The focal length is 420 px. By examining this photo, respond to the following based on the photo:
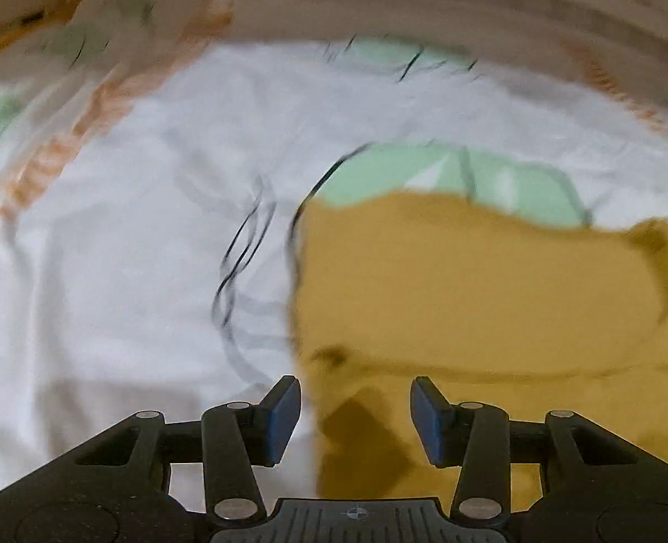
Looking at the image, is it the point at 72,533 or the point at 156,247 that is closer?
the point at 72,533

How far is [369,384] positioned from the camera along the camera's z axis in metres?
0.171

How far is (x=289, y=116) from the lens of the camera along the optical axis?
15.18 inches

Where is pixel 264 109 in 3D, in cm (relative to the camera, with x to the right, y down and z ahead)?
(-7.2, -16.7, 39.7)

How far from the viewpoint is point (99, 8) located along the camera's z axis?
0.575 meters

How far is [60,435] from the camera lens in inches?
5.43

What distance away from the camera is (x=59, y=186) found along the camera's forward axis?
291 millimetres

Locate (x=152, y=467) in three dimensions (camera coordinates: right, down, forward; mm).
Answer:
(-37, 38, 70)

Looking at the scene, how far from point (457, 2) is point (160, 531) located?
99.1 cm

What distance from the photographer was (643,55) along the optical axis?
2.273ft

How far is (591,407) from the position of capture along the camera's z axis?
157mm

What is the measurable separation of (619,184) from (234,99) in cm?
40.2

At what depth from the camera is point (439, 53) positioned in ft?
1.924

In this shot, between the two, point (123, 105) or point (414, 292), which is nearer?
point (414, 292)

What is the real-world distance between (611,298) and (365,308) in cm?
15.2

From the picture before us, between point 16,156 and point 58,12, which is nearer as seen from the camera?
point 16,156

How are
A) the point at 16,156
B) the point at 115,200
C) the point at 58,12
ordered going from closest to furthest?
1. the point at 115,200
2. the point at 16,156
3. the point at 58,12

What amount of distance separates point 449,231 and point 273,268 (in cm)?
11.4

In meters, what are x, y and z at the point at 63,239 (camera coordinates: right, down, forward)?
(-0.186, -0.025, 0.238)

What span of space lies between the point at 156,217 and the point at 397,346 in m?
0.180

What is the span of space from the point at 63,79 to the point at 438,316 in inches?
22.82

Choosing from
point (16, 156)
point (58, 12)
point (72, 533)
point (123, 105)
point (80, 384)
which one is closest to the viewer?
point (72, 533)

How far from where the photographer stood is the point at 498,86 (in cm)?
47.4
